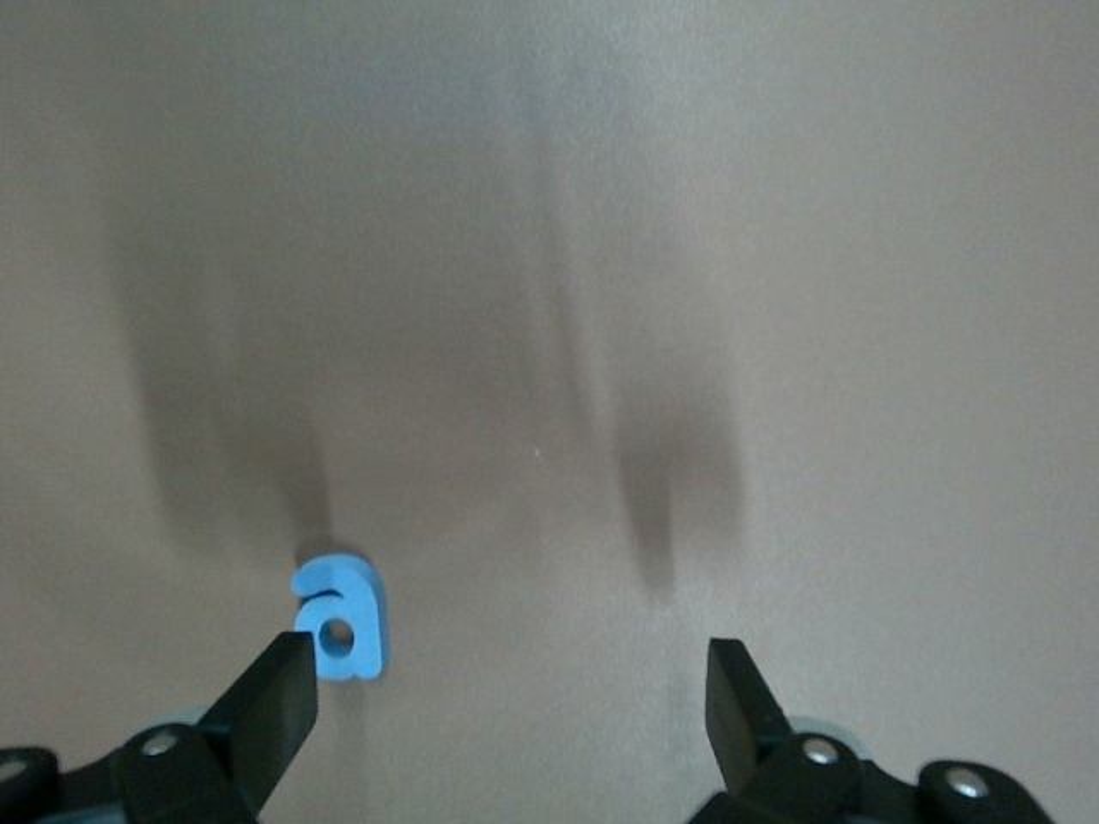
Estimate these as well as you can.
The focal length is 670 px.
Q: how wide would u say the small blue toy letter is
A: 25 millimetres.
